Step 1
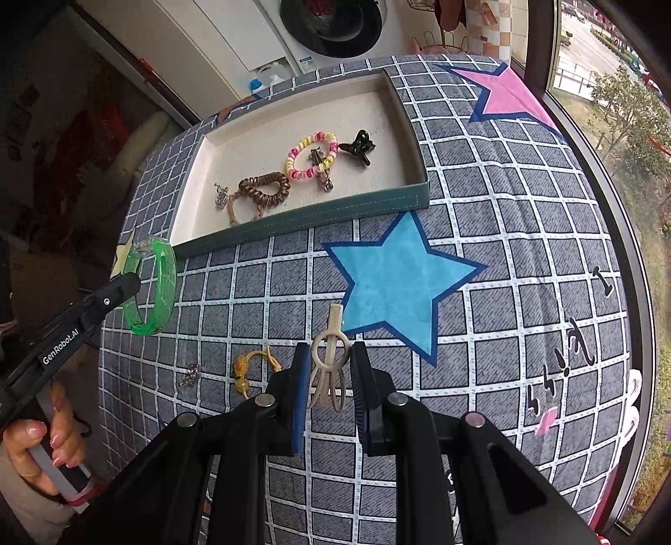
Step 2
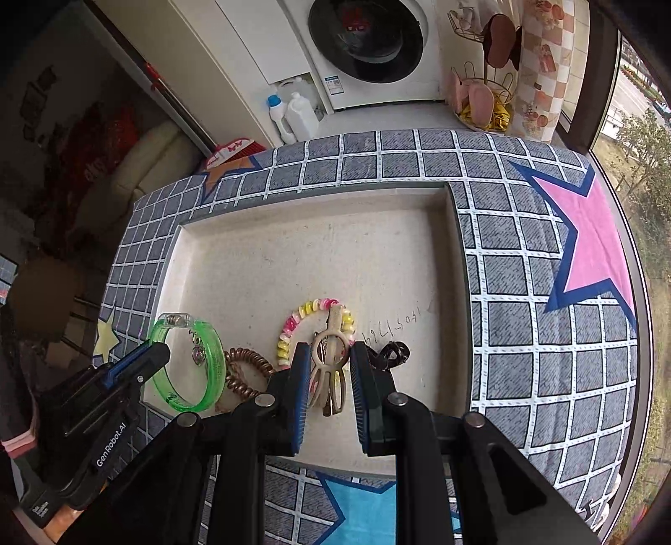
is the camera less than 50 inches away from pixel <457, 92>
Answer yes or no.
Yes
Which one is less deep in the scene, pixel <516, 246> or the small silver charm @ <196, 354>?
Pixel <516, 246>
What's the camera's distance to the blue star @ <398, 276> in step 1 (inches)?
Approximately 7.9 inches
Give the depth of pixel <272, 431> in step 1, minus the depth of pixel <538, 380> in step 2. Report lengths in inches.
-2.7 inches
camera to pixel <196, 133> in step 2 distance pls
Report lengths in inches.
Approximately 37.8 inches
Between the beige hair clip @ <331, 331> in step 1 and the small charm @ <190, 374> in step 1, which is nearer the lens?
The beige hair clip
